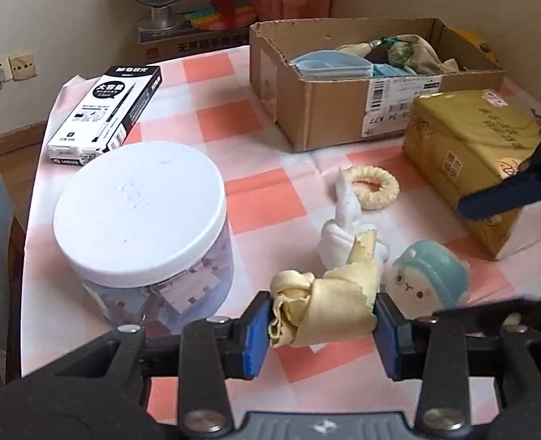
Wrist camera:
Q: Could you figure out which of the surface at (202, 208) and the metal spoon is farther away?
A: not in the image
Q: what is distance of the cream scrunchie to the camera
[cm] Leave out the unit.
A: 31.0
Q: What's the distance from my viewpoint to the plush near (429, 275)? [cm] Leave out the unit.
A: 20.3
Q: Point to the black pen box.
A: (106, 114)
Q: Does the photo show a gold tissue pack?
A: yes
